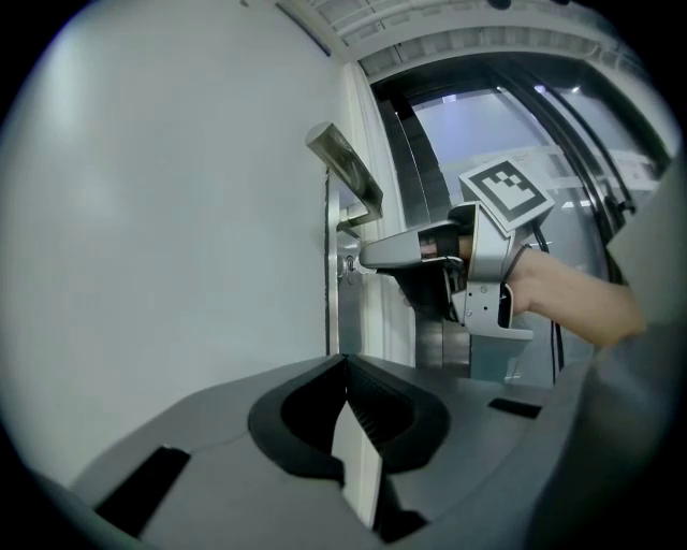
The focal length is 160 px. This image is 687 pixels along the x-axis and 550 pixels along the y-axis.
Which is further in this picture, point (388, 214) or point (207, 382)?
point (388, 214)

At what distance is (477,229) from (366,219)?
0.127 meters

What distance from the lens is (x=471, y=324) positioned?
10.9 cm

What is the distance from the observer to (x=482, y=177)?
0.334ft

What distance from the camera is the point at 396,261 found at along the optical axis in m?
0.150

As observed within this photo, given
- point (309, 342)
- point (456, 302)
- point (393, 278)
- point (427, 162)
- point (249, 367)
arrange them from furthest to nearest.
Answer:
point (427, 162), point (393, 278), point (309, 342), point (456, 302), point (249, 367)

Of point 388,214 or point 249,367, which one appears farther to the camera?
point 388,214

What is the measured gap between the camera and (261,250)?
11.7 centimetres

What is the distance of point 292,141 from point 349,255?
15.6 cm

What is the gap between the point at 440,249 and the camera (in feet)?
0.421

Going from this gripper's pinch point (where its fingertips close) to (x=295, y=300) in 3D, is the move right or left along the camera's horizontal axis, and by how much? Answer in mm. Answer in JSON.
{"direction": "left", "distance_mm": 51}

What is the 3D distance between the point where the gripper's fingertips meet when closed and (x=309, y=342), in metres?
0.056

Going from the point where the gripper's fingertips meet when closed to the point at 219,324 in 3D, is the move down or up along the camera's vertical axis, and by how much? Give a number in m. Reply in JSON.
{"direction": "up", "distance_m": 0.022}

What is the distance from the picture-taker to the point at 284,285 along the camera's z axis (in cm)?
13.3

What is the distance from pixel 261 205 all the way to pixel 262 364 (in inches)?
4.92

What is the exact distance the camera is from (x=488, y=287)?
10.4 centimetres

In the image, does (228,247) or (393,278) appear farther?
(393,278)

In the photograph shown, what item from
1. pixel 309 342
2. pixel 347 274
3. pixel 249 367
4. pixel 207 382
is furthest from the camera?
pixel 347 274

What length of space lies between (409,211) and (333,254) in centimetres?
46.7

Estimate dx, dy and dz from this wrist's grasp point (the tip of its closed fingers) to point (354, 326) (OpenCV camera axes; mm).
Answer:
(6, 11, 90)

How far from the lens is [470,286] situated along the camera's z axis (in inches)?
4.46

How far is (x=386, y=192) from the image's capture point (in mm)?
300

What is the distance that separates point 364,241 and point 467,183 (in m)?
0.160

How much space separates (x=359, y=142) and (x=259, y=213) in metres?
0.312

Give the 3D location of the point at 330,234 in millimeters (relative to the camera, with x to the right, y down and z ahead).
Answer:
(-16, -48, 187)

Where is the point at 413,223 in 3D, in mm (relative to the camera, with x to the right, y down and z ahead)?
(239, -176, 516)

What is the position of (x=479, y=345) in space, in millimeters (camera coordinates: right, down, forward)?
(477, 247, 447)
